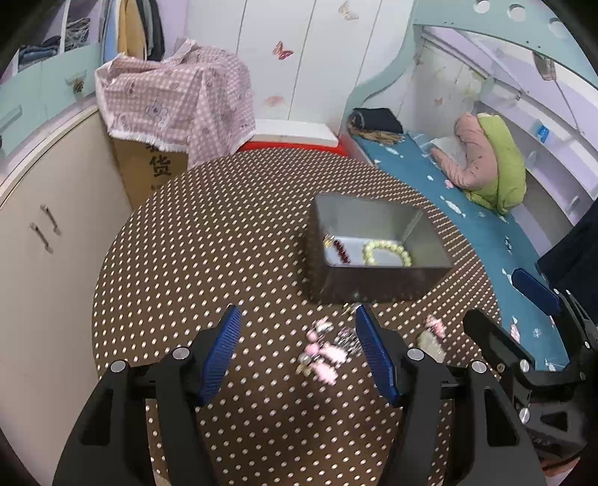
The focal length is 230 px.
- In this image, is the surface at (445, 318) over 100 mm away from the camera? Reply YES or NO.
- YES
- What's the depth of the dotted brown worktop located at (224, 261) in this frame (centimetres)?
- It's 24.5 cm away.
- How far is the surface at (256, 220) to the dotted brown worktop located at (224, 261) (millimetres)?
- About 76 mm apart.
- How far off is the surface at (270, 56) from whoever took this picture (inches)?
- Somewhere near 41.1 in.
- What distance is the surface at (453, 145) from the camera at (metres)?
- It's about 1.180 m away.
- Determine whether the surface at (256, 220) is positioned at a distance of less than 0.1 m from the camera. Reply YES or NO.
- NO
